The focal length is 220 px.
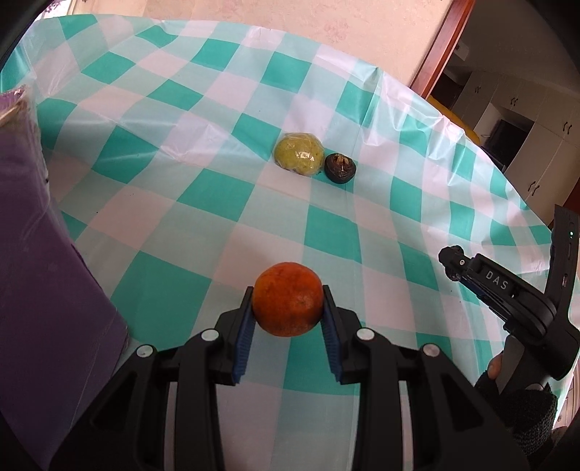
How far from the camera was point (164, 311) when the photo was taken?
0.367 ft

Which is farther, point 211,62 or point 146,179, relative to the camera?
point 211,62

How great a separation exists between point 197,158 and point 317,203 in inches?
5.41

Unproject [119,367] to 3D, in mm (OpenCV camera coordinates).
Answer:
(-91, 69, 78)

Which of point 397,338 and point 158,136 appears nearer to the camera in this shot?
point 397,338

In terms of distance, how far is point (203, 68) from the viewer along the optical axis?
231 mm

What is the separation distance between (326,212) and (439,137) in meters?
0.263

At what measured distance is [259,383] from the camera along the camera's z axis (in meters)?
0.104

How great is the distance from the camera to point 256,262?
0.523ft

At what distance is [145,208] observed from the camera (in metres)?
0.154

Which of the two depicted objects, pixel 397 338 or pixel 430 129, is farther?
pixel 430 129

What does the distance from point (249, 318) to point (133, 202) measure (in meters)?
0.143

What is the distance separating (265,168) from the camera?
0.246 meters

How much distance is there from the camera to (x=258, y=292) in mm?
101

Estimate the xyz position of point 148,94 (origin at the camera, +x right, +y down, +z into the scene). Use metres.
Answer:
(-0.158, -0.161, 0.174)

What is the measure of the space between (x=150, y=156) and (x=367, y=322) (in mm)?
251

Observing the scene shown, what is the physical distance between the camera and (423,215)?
0.287 metres
